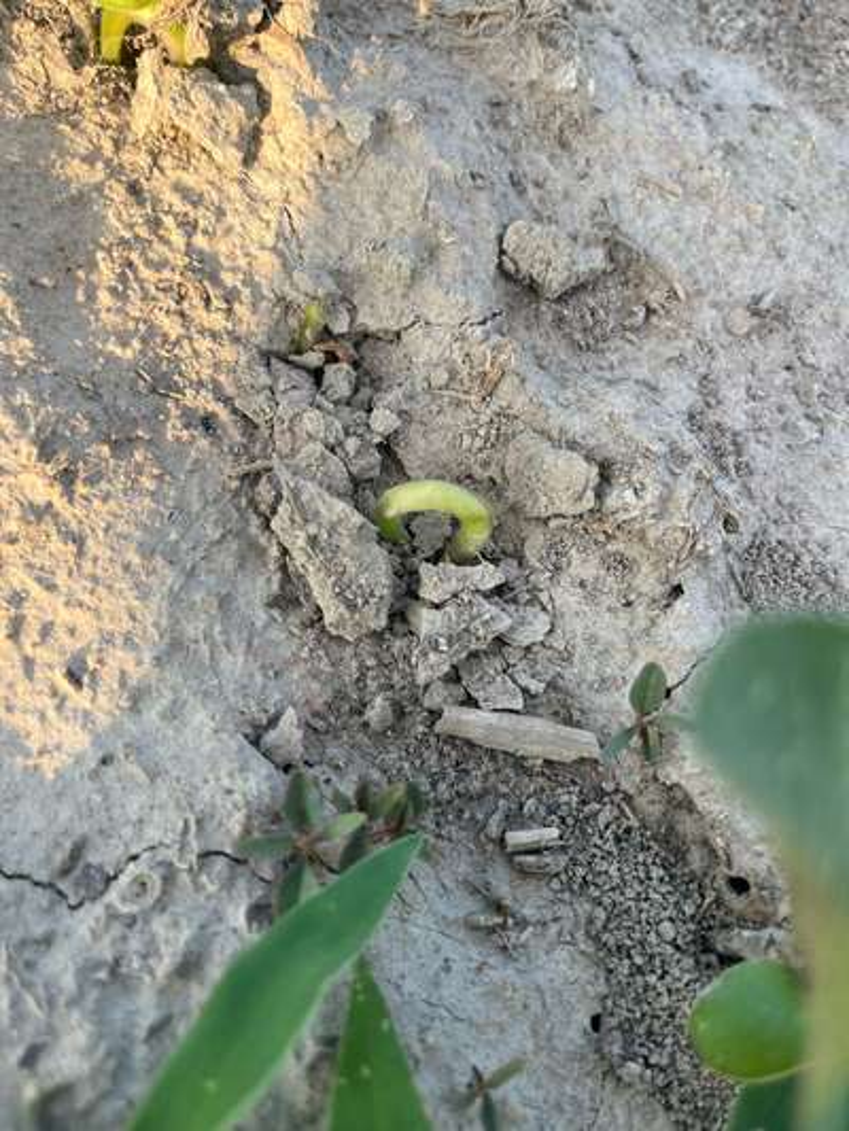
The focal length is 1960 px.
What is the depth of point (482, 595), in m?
0.329
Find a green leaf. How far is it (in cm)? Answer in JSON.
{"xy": [750, 1021], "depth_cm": 28.3}
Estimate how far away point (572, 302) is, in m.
0.363
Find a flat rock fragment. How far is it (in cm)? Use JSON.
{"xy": [334, 557], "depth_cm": 32.1}
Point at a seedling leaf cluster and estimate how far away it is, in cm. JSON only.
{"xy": [646, 716], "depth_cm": 31.6}
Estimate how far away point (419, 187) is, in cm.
34.8
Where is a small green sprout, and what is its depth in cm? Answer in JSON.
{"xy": [332, 832], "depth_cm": 28.4}
